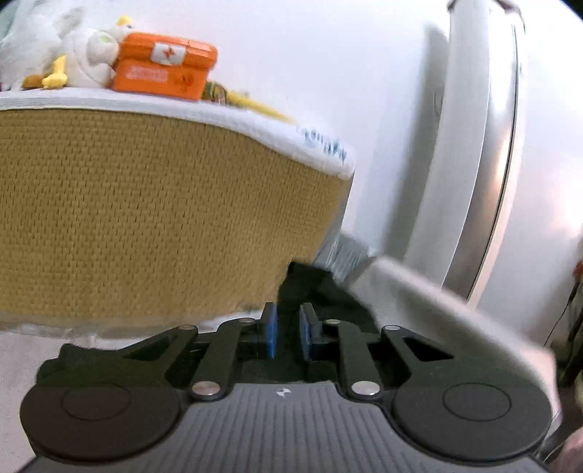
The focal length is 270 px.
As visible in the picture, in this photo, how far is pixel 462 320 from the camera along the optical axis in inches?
19.91

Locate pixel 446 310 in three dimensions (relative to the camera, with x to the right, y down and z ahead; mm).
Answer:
(355, 157, 536)

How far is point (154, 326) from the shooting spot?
0.495 metres

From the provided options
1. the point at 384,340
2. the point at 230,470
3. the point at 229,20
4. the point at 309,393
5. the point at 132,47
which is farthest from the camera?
the point at 229,20

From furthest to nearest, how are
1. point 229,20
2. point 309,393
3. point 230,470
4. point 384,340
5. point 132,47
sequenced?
point 229,20 → point 132,47 → point 384,340 → point 309,393 → point 230,470

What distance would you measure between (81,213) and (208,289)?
12.60 inches

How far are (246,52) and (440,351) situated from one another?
2.701 feet

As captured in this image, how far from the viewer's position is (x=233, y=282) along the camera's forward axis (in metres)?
0.598

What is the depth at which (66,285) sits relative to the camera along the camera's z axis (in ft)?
1.228

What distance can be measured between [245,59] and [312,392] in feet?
2.669

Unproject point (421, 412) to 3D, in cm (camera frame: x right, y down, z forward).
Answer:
(3.1, 4.1, 5.0)

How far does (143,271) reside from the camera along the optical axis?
0.487 metres

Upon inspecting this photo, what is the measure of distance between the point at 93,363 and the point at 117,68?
23.45 inches

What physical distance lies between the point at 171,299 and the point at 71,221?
0.267 metres

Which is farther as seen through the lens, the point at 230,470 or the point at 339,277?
the point at 339,277

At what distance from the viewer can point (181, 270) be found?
534 millimetres

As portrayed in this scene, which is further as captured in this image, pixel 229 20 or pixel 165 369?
pixel 229 20

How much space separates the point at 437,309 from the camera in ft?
1.805

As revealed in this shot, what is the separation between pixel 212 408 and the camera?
55 millimetres

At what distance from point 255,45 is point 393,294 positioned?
2.621ft

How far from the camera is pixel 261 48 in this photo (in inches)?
25.48

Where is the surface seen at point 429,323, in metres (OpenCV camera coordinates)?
(0.324, 0.190, 0.557)
